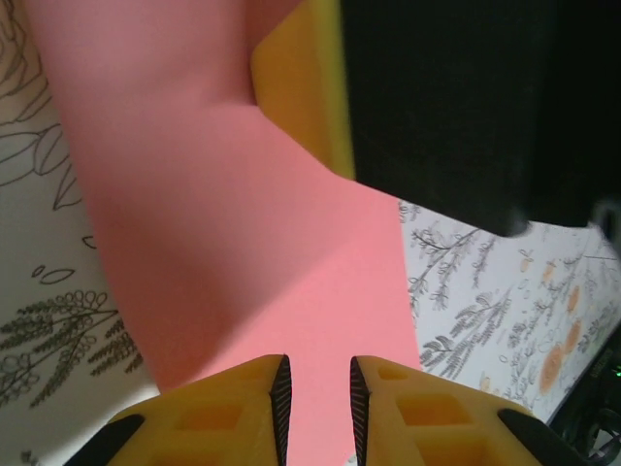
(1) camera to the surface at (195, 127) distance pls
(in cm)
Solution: About 9.1 cm
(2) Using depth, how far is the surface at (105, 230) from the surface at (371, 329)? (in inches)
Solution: About 3.9 in
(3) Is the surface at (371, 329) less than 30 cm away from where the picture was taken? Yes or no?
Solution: Yes
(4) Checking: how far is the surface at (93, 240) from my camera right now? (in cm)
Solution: About 8.2 cm
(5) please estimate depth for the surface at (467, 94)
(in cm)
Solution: About 6.0 cm
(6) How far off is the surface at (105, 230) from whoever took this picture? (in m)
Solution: About 0.083 m
